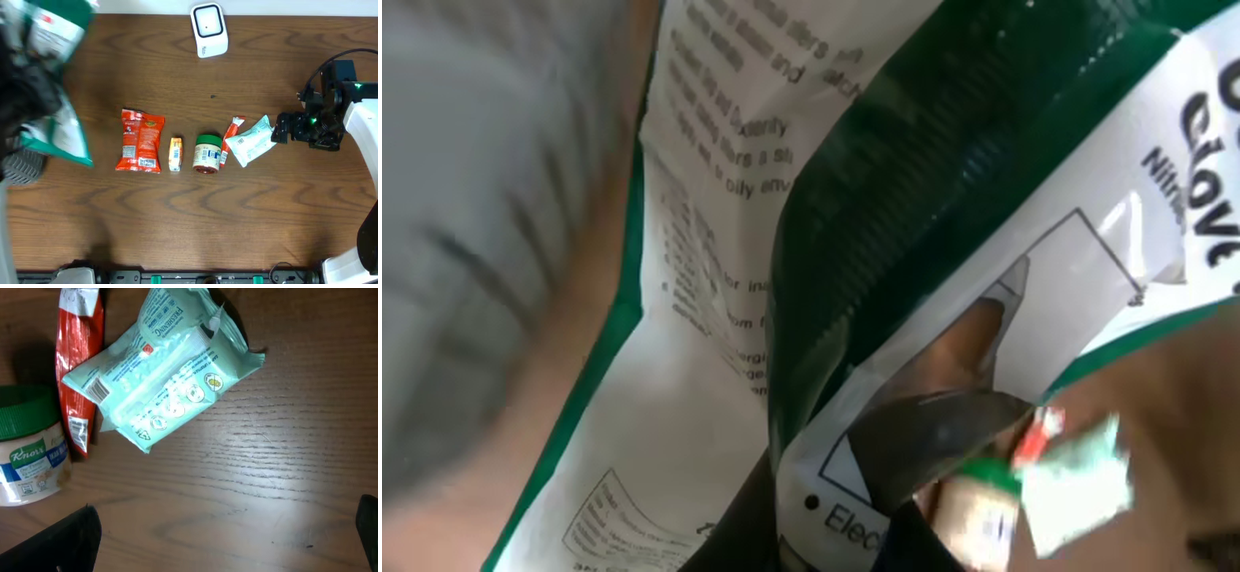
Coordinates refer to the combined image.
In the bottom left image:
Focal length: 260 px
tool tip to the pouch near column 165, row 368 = 97mm
